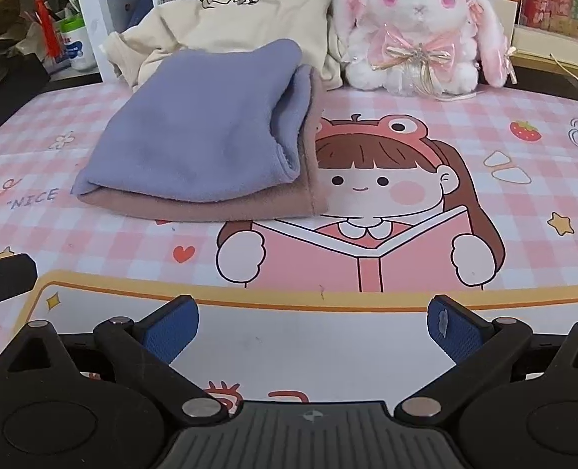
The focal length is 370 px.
Prompt: What depth would a depth sensor at the camera report for pixel (200, 103)?
A) 0.119 metres
B) 0.194 metres
C) 0.317 metres
Response: C

Prompt: Please identify which of pixel (202, 251) and pixel (416, 344) is nearest the camera.
A) pixel (202, 251)
B) pixel (416, 344)
Response: B

Prompt: Could you estimate how far pixel (279, 377) is from the camera?
A) 0.281 metres
B) 0.194 metres
Response: B

Prompt: Which of pixel (415, 384) or pixel (168, 79) is the shorter distance from the camera?
A) pixel (168, 79)
B) pixel (415, 384)
Response: B

Prompt: Pixel (168, 79) and pixel (279, 377): distance?
A) 0.439 metres
B) 0.309 metres
Response: B

Prompt: how far is pixel (415, 384) from pixel (416, 344) in real life
A) 0.039 metres
B) 0.025 metres
Response: B

